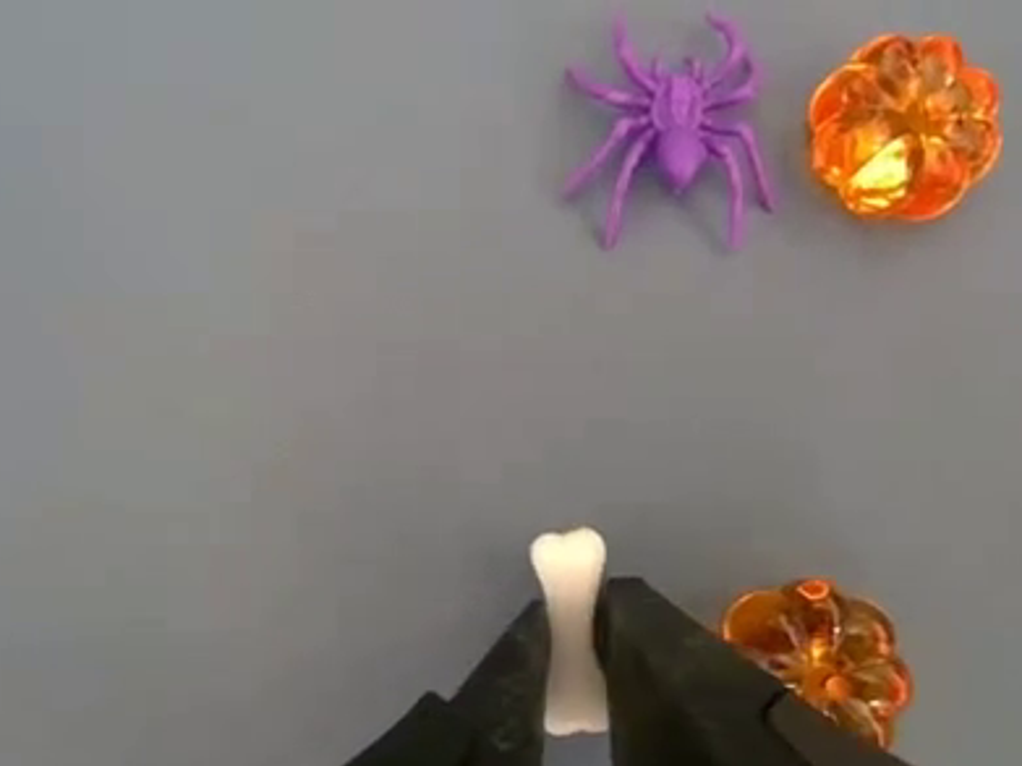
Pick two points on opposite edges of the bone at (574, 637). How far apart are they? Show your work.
Actual span ~ 2.3 cm
Opposite edges: (566, 532), (582, 733)
Span in the image = sqrt((582 - 566)**2 + (733 - 532)**2) = 202 px
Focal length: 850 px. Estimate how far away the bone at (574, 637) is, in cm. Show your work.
Distance = focal length * actual span / span in the image = 850 * 2.3 / 202 = 9.7 cm
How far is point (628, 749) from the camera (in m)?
0.085
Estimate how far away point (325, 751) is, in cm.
9.9
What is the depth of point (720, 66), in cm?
10.0
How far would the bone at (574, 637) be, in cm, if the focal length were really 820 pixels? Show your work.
Distance = focal length * actual span / span in the image = 820 * 2.3 / 202 = 9.3 cm
